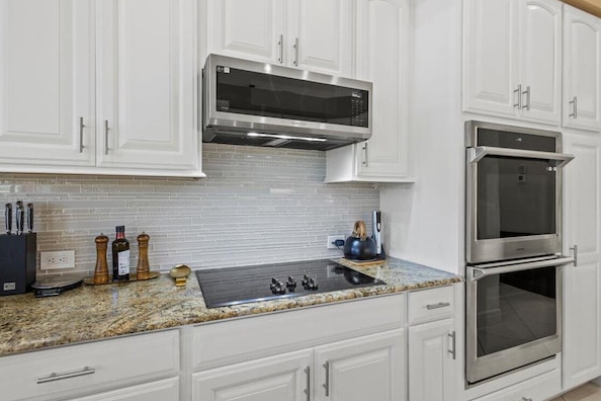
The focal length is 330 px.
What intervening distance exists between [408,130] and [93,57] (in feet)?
5.17

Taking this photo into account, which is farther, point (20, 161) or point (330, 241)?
point (330, 241)

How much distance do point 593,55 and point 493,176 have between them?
1.33 metres

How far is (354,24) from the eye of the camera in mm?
1782

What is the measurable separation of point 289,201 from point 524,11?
1.72 metres

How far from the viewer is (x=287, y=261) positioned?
6.45ft

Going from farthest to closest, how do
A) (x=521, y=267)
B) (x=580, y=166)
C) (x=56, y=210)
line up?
1. (x=580, y=166)
2. (x=521, y=267)
3. (x=56, y=210)

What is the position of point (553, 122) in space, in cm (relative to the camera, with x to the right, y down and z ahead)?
(153, -47, 202)

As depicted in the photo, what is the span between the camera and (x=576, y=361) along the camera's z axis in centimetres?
211

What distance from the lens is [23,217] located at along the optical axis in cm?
136

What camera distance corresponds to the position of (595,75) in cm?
223

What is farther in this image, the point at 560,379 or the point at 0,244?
the point at 560,379

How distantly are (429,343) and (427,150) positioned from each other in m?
1.01

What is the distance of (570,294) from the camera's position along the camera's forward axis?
2.07 metres

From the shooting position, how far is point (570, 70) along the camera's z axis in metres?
2.11

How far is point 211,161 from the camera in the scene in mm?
1791

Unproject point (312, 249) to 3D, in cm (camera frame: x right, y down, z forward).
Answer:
(7, 30, 204)

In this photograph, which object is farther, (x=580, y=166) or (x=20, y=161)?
(x=580, y=166)

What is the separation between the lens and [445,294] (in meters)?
1.65

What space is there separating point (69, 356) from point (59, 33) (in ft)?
3.76

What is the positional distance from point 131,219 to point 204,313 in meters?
0.75

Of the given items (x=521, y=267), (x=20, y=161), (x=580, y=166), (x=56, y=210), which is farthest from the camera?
(x=580, y=166)

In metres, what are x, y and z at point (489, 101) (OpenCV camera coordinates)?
(1.00, -0.52, 1.78)
